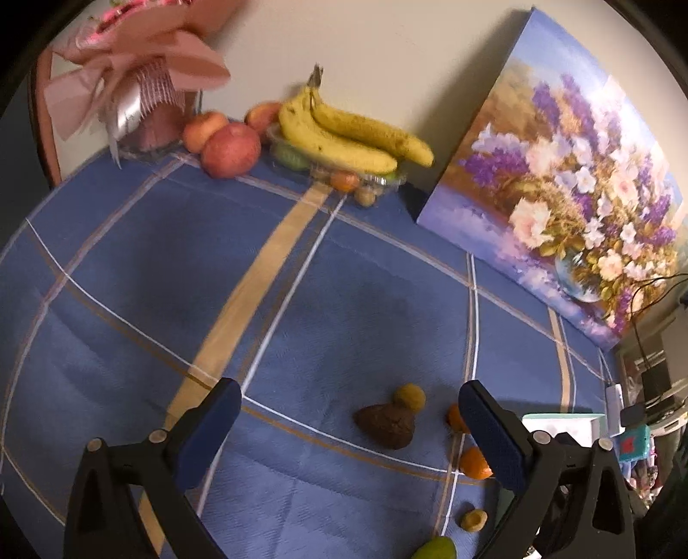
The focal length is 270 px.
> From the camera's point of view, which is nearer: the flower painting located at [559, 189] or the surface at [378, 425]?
surface at [378, 425]
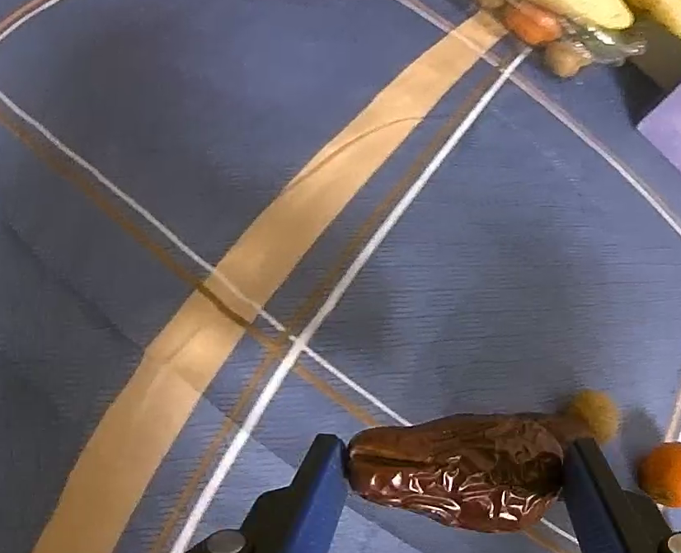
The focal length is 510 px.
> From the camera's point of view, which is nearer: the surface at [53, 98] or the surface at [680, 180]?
surface at [53, 98]
